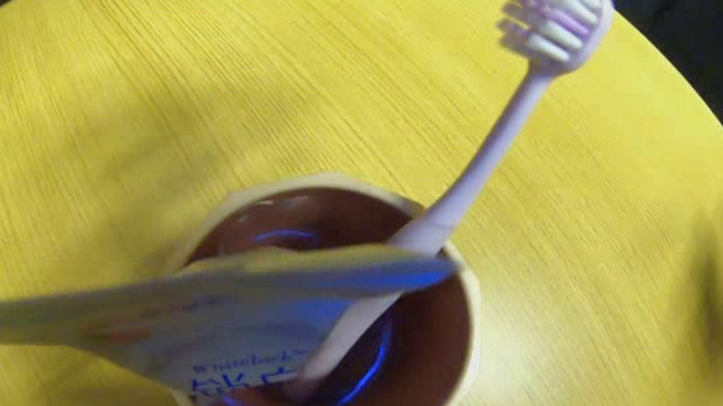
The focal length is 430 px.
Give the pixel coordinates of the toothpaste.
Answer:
(70, 325)

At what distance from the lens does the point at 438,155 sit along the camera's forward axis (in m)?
0.231

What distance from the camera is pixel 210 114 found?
21.4cm

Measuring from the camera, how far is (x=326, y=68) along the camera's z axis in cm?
23.9

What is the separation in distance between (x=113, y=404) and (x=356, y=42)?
10.65 inches

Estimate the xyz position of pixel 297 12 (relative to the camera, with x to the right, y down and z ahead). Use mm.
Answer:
(-39, -146, 254)

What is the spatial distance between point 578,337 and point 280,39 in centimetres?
26.8

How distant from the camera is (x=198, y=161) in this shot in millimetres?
203

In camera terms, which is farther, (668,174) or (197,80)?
(668,174)

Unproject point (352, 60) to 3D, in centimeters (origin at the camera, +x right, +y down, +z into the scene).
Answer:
(-0.4, -10.0, 24.6)

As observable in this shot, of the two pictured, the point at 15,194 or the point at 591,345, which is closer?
the point at 15,194

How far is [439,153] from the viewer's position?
0.761 feet

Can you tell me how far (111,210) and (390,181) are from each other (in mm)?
145

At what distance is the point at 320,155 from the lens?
0.217m

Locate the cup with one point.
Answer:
(443, 375)

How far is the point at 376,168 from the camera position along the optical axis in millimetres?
221

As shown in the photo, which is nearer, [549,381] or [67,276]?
[67,276]

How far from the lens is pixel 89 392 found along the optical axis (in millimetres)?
150

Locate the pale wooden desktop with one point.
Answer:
(30, 152)

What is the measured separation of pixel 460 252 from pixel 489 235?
21mm

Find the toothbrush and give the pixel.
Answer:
[489,139]
